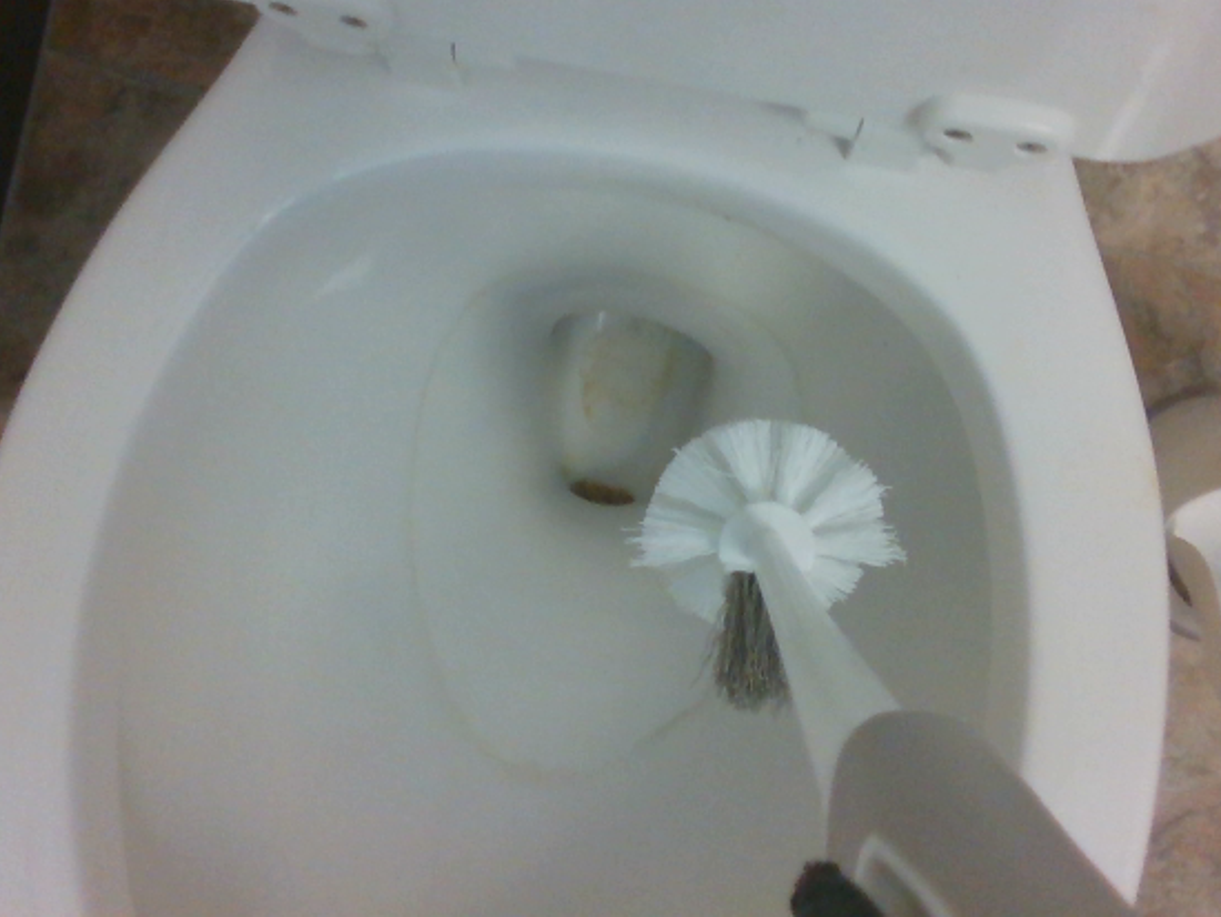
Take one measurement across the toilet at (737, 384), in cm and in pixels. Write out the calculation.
Physical size ≈ 33.5 cm
Edge pixels: (27, 384), (1133, 384)
Size in pixels = 1133 − 27 = 1106 px
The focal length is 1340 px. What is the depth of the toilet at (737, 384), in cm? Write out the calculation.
Distance from the camera = focal length × physical size / size in pixels = 1340 × 33.5 / 1106 = 40.6 cm
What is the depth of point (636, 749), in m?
0.569
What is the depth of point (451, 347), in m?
0.595
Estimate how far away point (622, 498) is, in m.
0.670
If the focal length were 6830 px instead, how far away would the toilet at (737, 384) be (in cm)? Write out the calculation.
Distance from the camera = focal length × physical size / size in pixels = 6830 × 33.5 / 1106 = 206.9 cm
